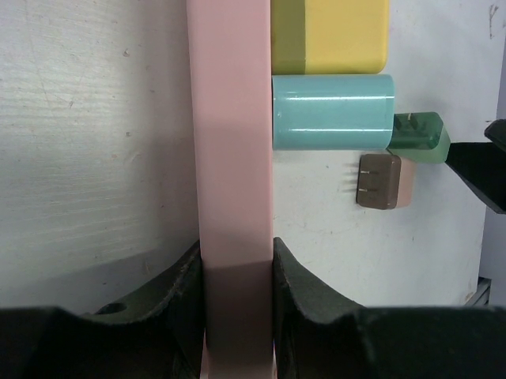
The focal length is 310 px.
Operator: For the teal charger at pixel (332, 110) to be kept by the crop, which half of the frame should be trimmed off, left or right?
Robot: left
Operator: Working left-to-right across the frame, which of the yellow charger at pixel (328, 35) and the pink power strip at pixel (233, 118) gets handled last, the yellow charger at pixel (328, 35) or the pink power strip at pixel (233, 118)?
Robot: the yellow charger
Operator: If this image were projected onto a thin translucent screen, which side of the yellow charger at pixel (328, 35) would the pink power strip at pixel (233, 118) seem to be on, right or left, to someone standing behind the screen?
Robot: right
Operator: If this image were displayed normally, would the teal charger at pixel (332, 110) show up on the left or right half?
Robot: right
